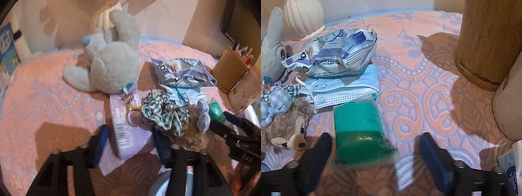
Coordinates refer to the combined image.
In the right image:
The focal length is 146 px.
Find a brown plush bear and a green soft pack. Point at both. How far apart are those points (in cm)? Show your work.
Brown plush bear: at (286, 127), depth ~ 11.3 cm
Green soft pack: at (359, 129), depth ~ 10.5 cm
Difference across the image ~ 7.0 cm
Depth difference = 11.3 - 10.5 = 0.8 cm
Total distance = sqrt(difference across the image**2 + depth difference**2) = sqrt(7.0**2 + 0.8**2) = 7.0 cm
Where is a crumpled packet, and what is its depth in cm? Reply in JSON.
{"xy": [338, 54], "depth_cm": 14.1}
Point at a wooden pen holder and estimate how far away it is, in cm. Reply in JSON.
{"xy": [490, 28], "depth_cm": 8.9}
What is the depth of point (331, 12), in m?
0.332
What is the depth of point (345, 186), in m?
0.105
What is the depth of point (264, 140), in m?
0.100
